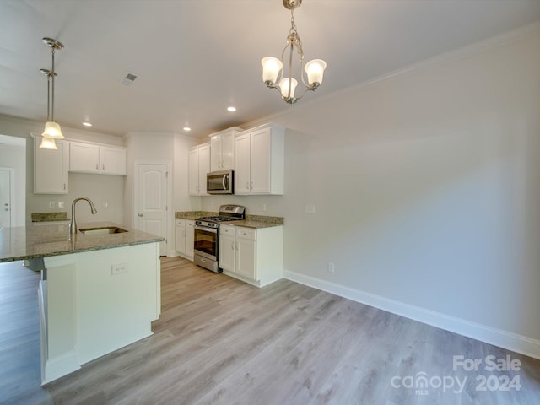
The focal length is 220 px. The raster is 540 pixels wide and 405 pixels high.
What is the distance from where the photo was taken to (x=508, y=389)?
163cm

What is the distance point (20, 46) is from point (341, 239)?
4.11 meters

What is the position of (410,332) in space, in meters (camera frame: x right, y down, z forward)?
(1.44, 1.34, 2.26)

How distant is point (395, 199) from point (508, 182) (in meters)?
0.93

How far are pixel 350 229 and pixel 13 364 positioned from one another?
139 inches

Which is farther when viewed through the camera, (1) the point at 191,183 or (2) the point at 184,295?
(1) the point at 191,183

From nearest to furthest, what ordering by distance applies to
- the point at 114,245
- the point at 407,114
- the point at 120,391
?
the point at 120,391
the point at 114,245
the point at 407,114

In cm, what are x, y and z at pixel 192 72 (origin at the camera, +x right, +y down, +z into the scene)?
(-90, -153, 258)

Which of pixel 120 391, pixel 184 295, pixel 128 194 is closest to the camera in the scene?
pixel 120 391

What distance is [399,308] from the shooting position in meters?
2.60

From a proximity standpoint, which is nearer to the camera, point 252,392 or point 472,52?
point 252,392

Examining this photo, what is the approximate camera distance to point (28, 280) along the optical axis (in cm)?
352

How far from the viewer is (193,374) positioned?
5.64 feet

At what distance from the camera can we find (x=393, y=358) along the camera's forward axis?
1909mm

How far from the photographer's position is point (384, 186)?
8.87ft

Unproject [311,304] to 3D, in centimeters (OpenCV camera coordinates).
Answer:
(54, 133, 287)

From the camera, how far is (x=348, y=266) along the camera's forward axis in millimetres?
3027

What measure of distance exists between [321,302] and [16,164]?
8273mm

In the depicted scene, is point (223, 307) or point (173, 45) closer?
point (173, 45)

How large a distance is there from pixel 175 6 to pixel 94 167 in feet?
14.4

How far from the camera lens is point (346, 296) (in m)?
3.04

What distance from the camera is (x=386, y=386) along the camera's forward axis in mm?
1627

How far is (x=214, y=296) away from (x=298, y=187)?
204 centimetres
